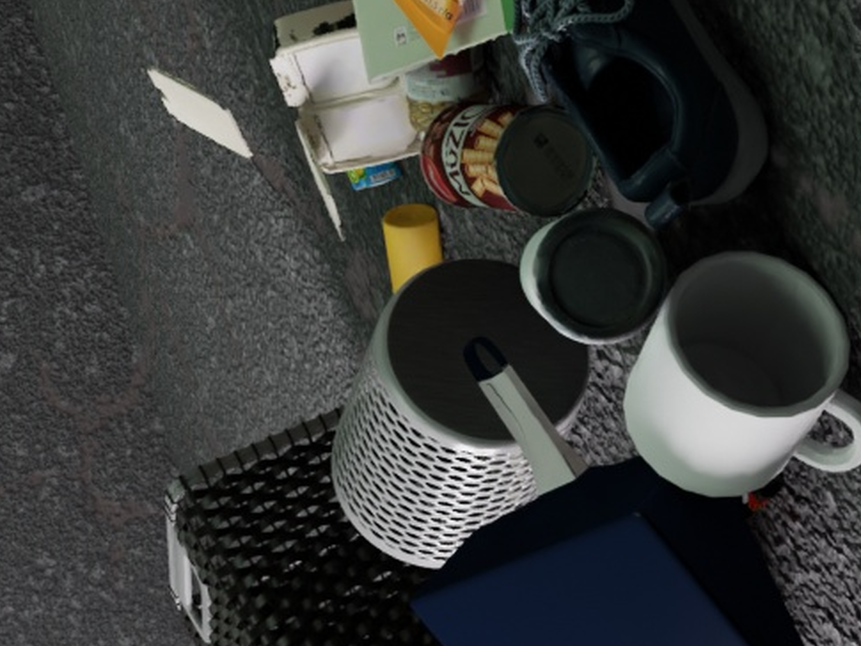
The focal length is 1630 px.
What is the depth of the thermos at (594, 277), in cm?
88.1
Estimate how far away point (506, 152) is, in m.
0.987
